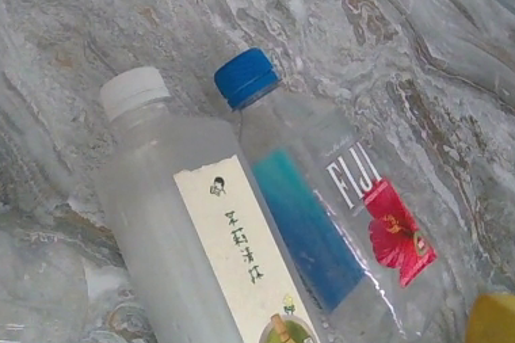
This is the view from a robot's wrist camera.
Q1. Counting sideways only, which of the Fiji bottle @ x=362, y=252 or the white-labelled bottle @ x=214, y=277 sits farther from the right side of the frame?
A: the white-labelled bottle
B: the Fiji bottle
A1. A

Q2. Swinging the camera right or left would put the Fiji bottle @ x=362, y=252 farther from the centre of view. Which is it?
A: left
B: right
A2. A

